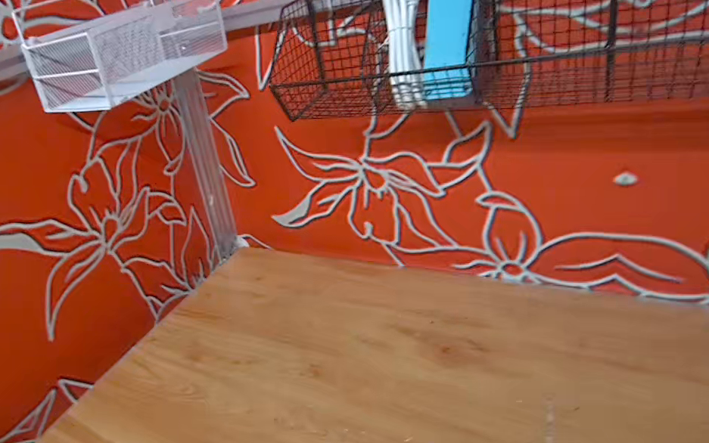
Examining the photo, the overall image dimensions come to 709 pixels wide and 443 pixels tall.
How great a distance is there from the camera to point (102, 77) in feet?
1.780

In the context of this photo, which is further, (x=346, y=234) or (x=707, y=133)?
(x=346, y=234)

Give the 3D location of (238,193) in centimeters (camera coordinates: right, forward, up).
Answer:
(-22.5, 94.9, 4.9)

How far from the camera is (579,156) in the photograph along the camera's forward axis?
27.94 inches

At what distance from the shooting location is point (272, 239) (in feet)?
3.163

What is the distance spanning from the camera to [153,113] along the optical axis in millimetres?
816

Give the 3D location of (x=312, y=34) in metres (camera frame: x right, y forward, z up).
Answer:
(-0.064, 0.715, 0.240)

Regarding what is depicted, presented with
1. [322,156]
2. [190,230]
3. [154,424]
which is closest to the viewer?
[154,424]

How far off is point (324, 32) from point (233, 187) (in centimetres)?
33.5

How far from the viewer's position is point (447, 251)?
833mm

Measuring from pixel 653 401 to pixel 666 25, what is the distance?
353mm

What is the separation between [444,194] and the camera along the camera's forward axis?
79.6 cm

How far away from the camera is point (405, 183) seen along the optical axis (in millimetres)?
810

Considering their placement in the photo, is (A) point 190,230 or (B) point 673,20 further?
(A) point 190,230

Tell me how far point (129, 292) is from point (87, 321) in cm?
9.0

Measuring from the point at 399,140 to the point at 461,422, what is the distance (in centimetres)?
37.5

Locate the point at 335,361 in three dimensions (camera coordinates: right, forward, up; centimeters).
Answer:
(-3.0, 66.8, -17.0)

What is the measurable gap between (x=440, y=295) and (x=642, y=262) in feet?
0.771

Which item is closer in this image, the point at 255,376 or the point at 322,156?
the point at 255,376

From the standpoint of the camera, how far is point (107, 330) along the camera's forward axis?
750mm

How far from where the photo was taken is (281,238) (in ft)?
3.127

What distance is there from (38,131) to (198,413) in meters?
0.417

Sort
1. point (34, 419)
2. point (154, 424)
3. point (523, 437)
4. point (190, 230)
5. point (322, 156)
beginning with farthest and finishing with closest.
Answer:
1. point (190, 230)
2. point (322, 156)
3. point (34, 419)
4. point (154, 424)
5. point (523, 437)
